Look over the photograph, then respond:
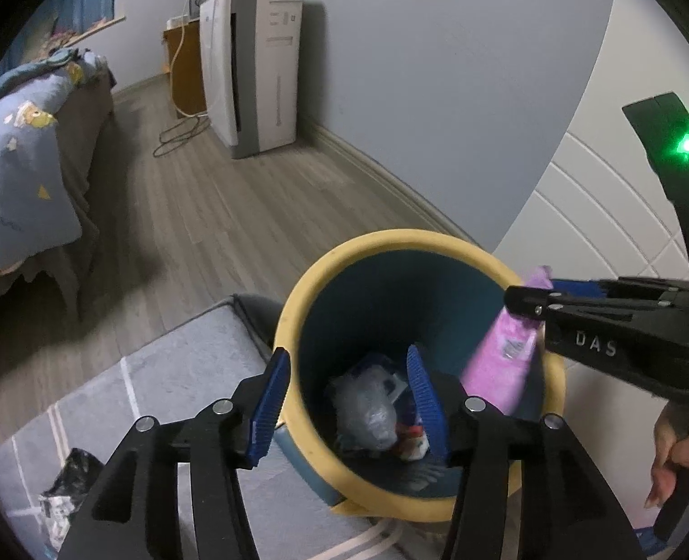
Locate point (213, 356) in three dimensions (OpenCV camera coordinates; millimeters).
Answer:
(-109, 63, 208)

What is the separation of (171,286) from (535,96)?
767 millimetres

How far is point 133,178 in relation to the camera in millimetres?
726

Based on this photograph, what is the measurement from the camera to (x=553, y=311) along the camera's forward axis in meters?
0.092

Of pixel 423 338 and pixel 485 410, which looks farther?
pixel 423 338

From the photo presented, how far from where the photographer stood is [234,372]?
20.2cm

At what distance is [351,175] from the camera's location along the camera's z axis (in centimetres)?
78.1

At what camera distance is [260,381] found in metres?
0.092

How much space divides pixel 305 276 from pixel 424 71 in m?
0.512

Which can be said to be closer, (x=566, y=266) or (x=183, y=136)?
(x=566, y=266)

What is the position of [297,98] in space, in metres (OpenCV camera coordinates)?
(-0.170, -0.651, 0.837)

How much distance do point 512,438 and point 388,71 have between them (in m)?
0.690

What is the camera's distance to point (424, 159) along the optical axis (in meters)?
0.568

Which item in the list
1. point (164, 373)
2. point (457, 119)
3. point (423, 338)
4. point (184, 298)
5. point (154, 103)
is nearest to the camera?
point (164, 373)

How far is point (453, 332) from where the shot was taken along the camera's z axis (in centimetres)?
34.5

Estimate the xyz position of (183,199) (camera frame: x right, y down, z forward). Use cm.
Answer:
(-45.3, -22.7, 66.8)

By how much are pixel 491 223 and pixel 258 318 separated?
472mm

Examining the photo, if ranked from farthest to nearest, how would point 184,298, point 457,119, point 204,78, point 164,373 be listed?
point 204,78, point 184,298, point 457,119, point 164,373

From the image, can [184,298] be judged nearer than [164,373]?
No

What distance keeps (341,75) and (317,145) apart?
0.277m

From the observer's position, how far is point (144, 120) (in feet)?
3.499

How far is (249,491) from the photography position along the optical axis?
15.0 centimetres

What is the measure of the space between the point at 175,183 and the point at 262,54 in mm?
464
